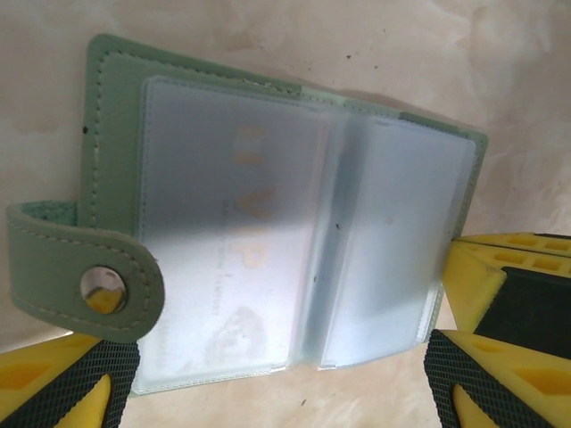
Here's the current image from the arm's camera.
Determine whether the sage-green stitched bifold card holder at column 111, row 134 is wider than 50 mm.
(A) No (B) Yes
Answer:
(B) Yes
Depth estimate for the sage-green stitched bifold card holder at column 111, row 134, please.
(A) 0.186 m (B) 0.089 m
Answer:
(B) 0.089 m
